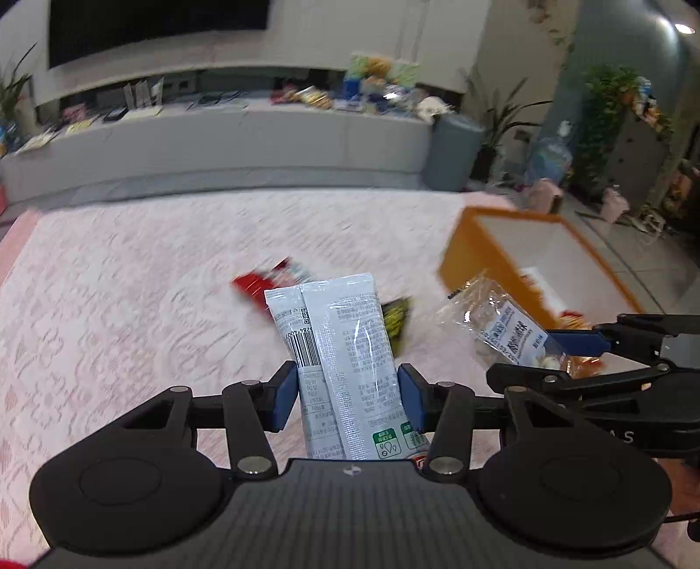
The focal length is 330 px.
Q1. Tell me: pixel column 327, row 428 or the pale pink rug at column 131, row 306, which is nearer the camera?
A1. Pixel column 327, row 428.

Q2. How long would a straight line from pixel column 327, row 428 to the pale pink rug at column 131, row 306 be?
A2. 33.3 centimeters.

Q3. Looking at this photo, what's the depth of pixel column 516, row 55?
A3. 139.7 centimeters.

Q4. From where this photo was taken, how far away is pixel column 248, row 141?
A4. 133.1 centimeters.

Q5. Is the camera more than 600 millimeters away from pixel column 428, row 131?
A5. Yes.

